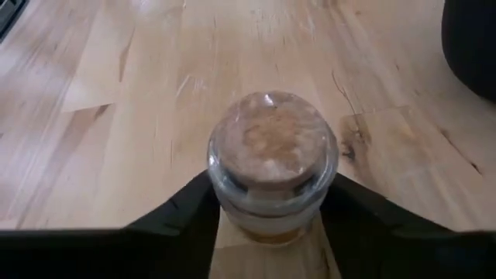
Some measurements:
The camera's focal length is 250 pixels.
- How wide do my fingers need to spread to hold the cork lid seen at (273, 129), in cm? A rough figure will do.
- That'd be about 3 cm.
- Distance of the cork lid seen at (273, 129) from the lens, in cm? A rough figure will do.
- Around 7 cm.
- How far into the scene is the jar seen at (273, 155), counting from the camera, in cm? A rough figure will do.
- 7 cm, roughly.
